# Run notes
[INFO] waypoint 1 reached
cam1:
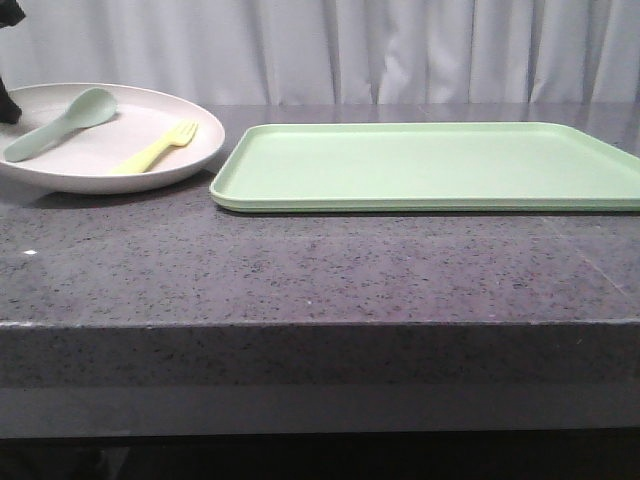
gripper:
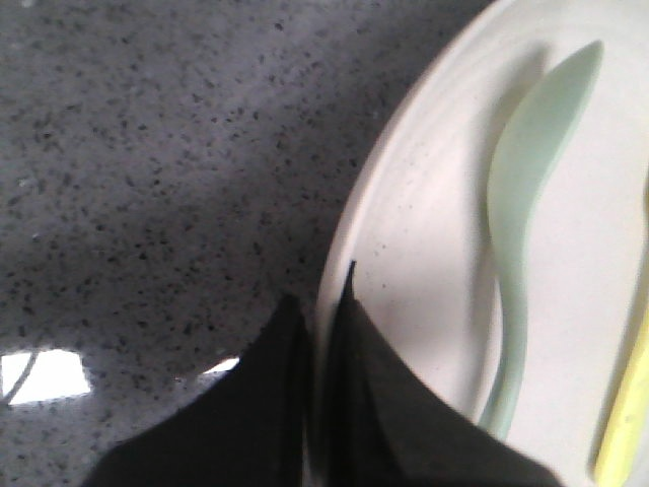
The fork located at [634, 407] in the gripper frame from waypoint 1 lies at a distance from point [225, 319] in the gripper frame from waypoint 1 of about 0.169 metres.
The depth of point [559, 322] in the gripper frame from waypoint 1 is 0.189 metres.
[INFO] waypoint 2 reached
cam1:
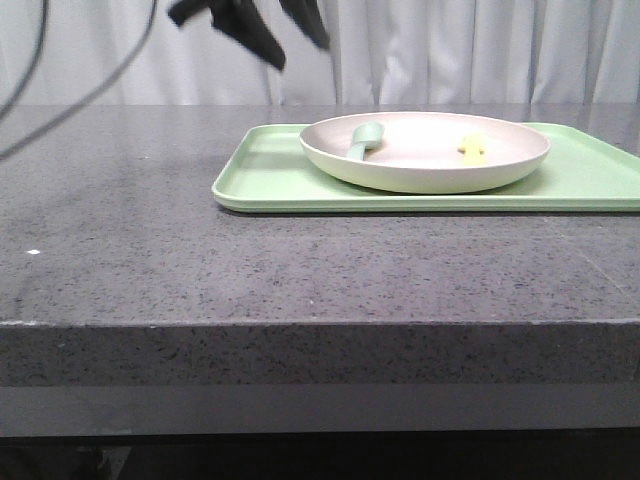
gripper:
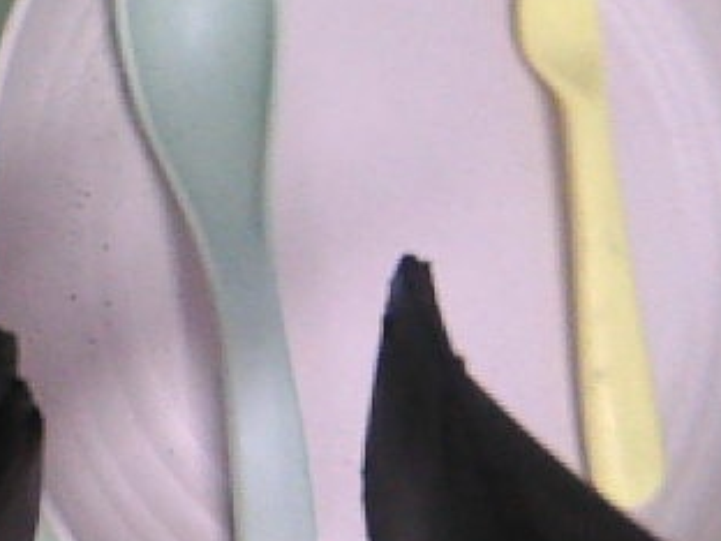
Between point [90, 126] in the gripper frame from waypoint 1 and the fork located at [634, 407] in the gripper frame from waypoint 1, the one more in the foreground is point [90, 126] in the gripper frame from waypoint 1.
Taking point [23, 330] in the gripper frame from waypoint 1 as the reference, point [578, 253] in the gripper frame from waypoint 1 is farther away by 0.038 metres.
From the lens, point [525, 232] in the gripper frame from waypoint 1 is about 0.170 metres away.
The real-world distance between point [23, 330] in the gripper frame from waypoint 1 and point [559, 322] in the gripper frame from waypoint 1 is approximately 0.183 metres.
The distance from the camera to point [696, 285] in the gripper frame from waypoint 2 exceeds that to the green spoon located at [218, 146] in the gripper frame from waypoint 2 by 0.082 metres.
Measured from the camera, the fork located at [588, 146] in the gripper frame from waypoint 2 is 0.299 metres away.
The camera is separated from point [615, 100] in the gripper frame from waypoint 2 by 0.317 metres.
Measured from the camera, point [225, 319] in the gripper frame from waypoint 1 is 0.166 metres away.
